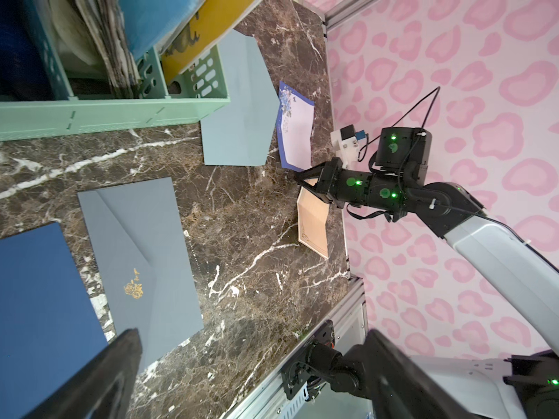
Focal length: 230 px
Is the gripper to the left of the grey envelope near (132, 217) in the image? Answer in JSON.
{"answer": false}
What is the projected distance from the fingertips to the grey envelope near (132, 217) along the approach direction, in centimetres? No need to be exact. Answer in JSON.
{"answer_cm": 20}
